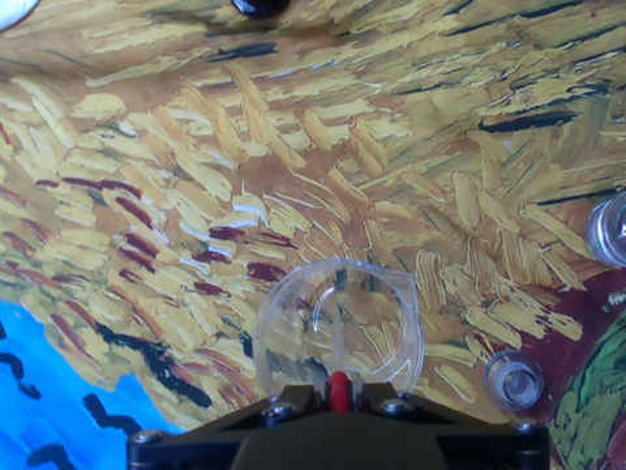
What's the depth to the point at x=507, y=250?
15.2 inches
Estimate the camera's range to the point at x=164, y=269.
16.5 inches
Can you see a smaller vial?
yes
